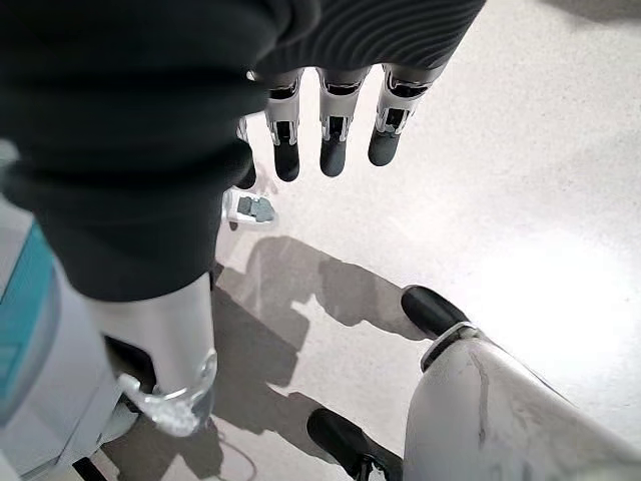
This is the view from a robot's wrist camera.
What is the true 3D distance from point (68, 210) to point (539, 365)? approx 70.8 centimeters
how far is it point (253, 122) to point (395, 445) It's about 73.1 centimeters.
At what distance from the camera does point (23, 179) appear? 4.7 centimeters from the camera.
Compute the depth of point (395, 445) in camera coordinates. Maybe 61.1 centimeters.
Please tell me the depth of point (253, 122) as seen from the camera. I'd say 68.8 centimeters.
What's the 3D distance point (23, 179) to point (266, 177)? Just about 64.5 centimeters.
